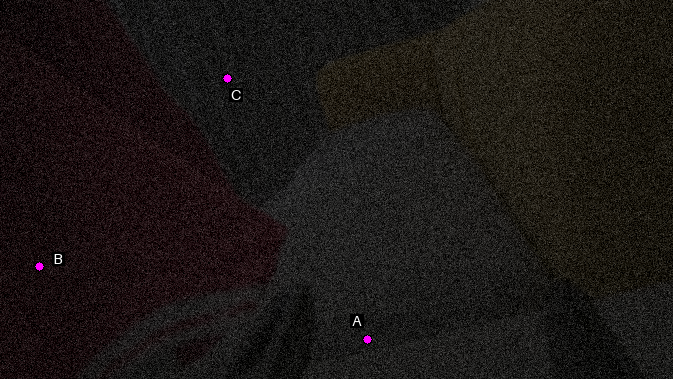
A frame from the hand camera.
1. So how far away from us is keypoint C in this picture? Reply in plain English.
Keypoint C lies at roughly 388.9 cm from the camera.
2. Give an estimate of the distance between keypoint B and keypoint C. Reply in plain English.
Measured in 3D, the distance from keypoint B to keypoint C is 377.6 cm.
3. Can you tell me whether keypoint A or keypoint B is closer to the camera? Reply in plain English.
Weighing keypoint A against keypoint B for camera distance, the nearer is keypoint B.
